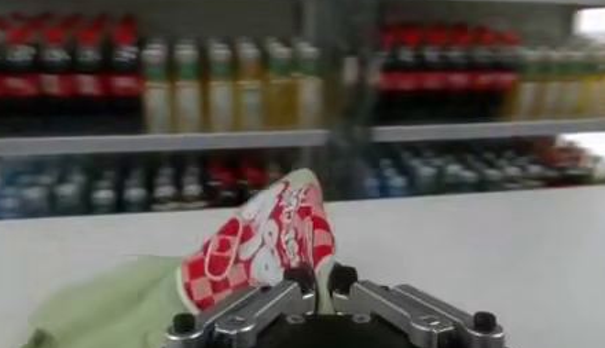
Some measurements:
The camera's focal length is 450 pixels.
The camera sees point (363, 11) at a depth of three feet.
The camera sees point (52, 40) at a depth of three feet.
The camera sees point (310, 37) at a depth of four feet.
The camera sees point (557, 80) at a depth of four feet.
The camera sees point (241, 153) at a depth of four feet.
